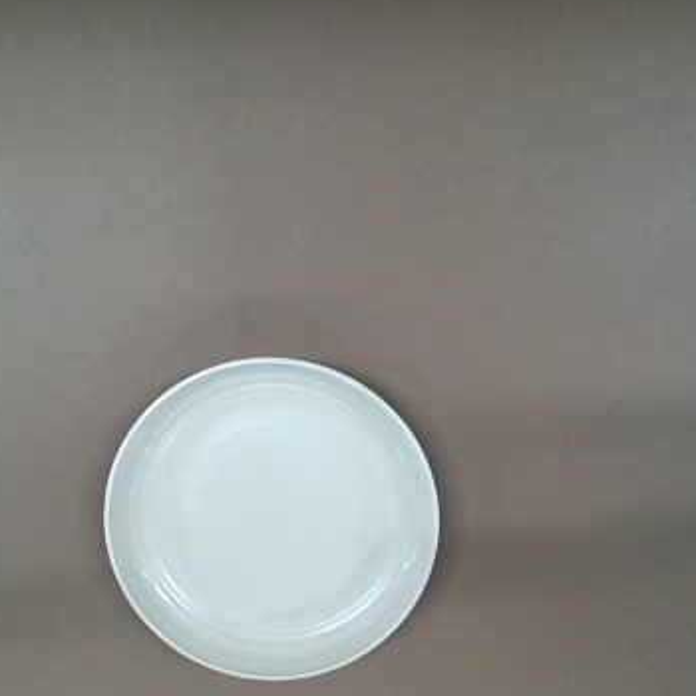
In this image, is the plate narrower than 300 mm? yes
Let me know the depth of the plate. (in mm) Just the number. 476
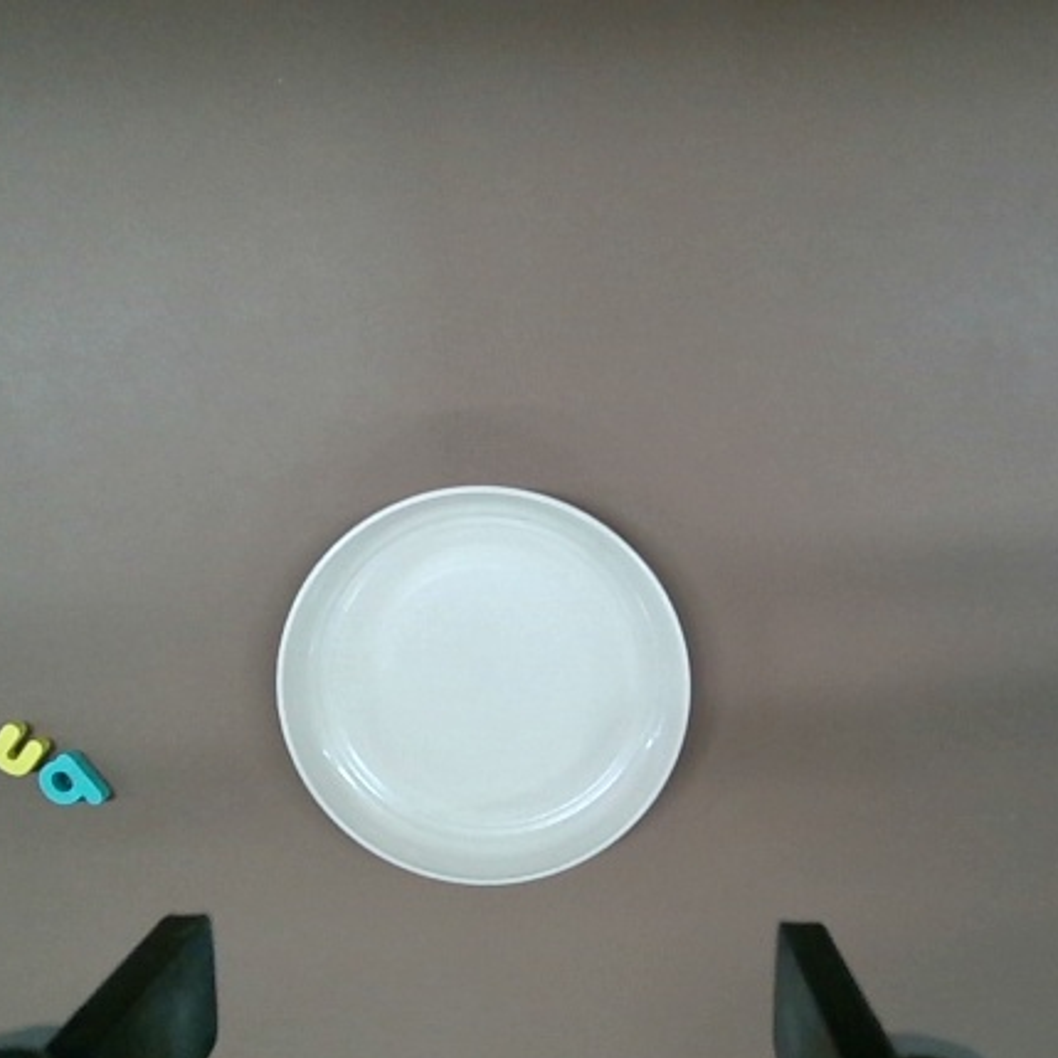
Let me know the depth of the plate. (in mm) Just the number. 480
